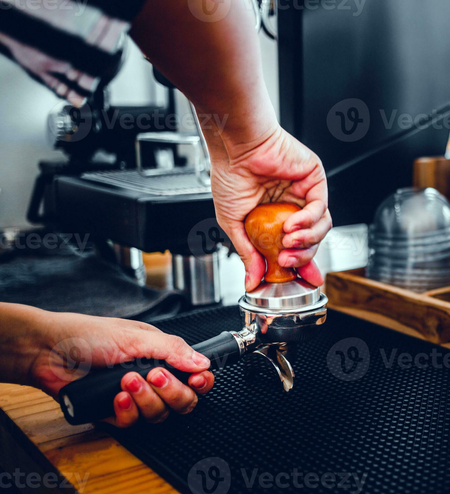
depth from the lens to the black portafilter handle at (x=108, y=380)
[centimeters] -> 58.1 cm
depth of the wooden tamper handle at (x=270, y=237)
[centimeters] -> 63.9 cm
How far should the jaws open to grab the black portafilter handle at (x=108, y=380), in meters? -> 0.038 m
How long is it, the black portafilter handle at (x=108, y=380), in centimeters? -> 13.5 cm
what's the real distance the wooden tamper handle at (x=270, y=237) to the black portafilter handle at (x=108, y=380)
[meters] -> 0.170 m
